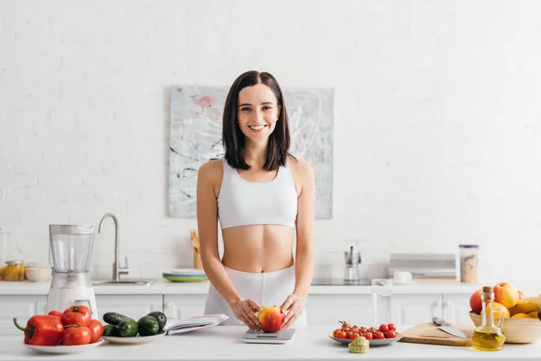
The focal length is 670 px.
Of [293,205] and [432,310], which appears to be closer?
[293,205]

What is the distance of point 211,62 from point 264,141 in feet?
5.43

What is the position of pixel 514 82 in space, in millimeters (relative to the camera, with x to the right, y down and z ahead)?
(1589, -637, 4395)

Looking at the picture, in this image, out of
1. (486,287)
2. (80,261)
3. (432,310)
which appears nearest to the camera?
(486,287)

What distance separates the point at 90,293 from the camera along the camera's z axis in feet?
7.15

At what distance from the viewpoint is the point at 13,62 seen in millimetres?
4195

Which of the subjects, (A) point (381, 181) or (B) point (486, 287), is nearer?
(B) point (486, 287)

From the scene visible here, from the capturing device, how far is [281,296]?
2.72 meters

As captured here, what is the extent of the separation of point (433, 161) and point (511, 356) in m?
2.54

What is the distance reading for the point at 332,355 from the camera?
75.1 inches

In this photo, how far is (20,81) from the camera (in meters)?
4.20

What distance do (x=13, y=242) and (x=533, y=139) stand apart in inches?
132

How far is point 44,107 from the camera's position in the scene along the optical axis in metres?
4.20

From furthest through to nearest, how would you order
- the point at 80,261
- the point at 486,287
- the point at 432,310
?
the point at 432,310, the point at 80,261, the point at 486,287

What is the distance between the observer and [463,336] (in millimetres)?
2117

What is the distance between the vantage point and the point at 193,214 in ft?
13.9

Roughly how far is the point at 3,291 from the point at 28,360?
6.45 feet

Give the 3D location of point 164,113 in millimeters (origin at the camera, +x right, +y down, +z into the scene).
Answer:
(-667, -423, 4246)

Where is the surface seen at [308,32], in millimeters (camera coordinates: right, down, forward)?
(245, -948, 4312)

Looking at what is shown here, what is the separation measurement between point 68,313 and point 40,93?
260 cm

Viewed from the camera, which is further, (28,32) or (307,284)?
(28,32)

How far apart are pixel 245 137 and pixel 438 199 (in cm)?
200

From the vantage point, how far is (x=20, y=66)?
13.8 feet
